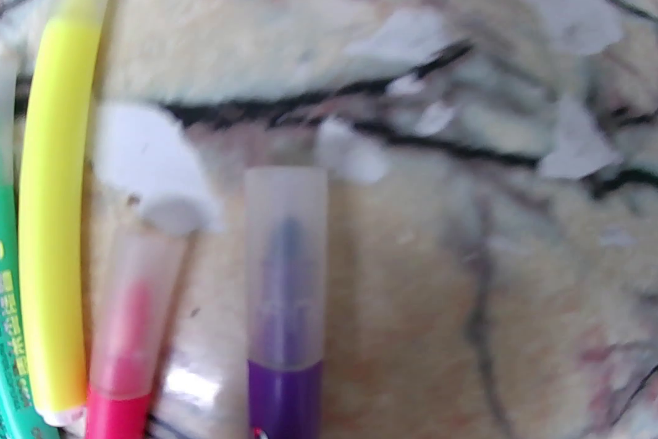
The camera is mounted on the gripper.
**If the photo were rotated 90 degrees clockwise, which would be further right: the yellow pen at x=52, y=162 or the pink pen at x=146, y=261?**
the yellow pen

**Which has fewer pixel columns between it and the image's right edge: the frosted cap at x=286, y=198 or the yellow pen at x=52, y=162?**
the frosted cap

**Is the yellow pen at x=52, y=162's pixel x-coordinate less than half the image width?**
yes

**Would a hand coming straight in from the left edge of the frame pass the frosted cap at x=286, y=198's horizontal position before reaching the pink pen at x=146, y=261's?**
no

**A curtain is lowered over the photo from its top edge. Which of the yellow pen at x=52, y=162 or the pink pen at x=146, y=261 gets covered first?**
the yellow pen

